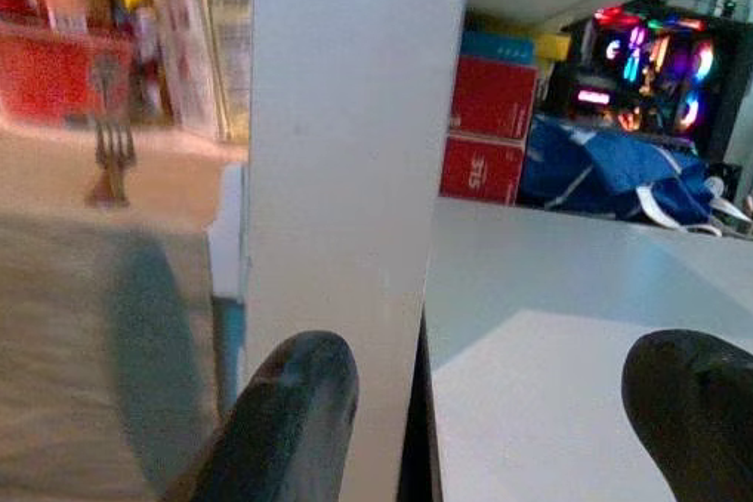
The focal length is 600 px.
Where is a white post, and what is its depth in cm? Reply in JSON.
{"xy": [355, 138], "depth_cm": 26.5}
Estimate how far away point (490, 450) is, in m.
0.30
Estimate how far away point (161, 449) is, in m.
0.33
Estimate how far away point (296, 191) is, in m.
0.27
